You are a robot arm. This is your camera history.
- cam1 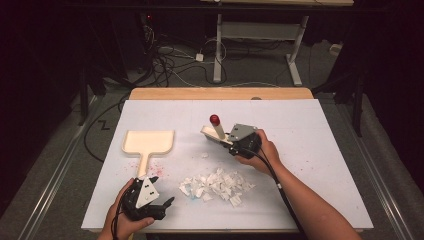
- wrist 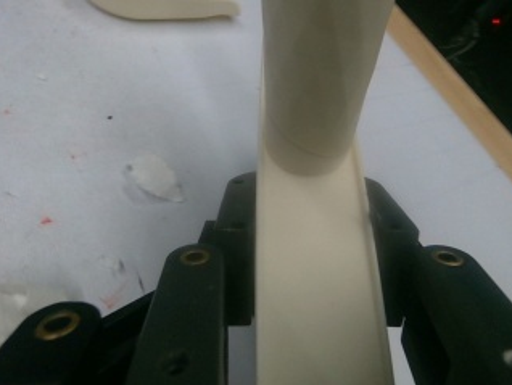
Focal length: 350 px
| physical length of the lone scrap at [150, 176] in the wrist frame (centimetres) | 2.9 |
